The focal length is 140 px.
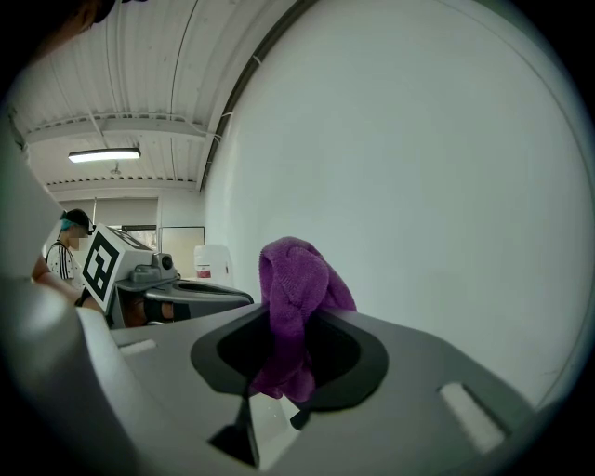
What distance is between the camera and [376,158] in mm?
233

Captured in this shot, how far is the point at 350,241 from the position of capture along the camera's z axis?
11.51 inches

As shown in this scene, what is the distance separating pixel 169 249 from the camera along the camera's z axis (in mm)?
2303

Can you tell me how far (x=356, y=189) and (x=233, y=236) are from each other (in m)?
0.895

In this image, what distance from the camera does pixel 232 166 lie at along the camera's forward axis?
3.178ft

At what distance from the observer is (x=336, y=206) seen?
31.5 cm

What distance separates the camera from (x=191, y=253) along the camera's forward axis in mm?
2521

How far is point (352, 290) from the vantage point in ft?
0.949

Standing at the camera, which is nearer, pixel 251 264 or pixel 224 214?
pixel 251 264

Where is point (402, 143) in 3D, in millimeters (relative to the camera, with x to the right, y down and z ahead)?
(187, -166, 191)

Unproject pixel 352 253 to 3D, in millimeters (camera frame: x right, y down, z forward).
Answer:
(118, 38, 289)

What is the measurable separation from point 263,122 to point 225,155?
0.858 m

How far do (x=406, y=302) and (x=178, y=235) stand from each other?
138.95 inches

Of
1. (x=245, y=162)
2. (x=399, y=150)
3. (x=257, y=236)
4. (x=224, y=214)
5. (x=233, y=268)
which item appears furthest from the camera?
(x=224, y=214)

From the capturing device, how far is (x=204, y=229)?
2732 mm

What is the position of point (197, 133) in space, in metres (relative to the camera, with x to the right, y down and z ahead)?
(-1.298, -1.327, 1.346)

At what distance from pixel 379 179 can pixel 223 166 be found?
4.837 ft

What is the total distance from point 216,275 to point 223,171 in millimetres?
974

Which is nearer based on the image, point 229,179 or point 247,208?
point 247,208

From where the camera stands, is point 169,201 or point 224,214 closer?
point 224,214

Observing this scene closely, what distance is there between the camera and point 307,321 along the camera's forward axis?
0.294 feet

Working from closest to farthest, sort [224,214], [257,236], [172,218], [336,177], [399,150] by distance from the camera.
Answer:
1. [399,150]
2. [336,177]
3. [257,236]
4. [224,214]
5. [172,218]

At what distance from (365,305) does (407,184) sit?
25.0cm
